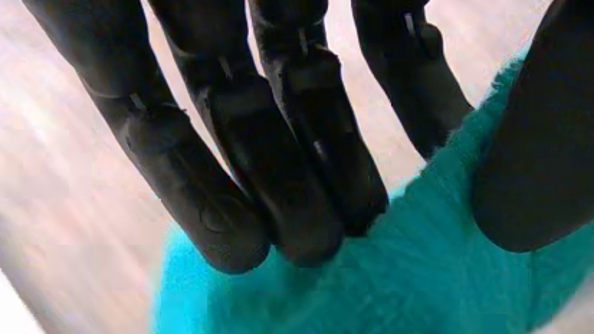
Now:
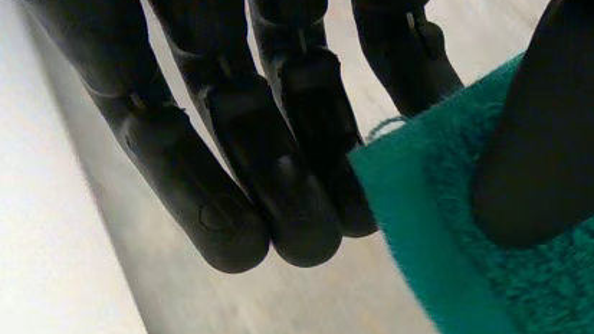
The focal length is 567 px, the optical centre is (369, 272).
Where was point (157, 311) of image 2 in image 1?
out of view
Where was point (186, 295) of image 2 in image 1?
out of view
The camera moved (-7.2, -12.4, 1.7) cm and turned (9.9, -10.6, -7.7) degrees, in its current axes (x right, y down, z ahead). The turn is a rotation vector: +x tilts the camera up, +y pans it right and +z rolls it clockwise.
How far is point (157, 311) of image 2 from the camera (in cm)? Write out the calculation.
Same point in image 1: out of view, so can't triangulate
Depth ≈ 63.7 cm
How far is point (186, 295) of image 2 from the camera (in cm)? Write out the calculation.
Same point in image 1: out of view, so can't triangulate
Depth ≈ 63.3 cm
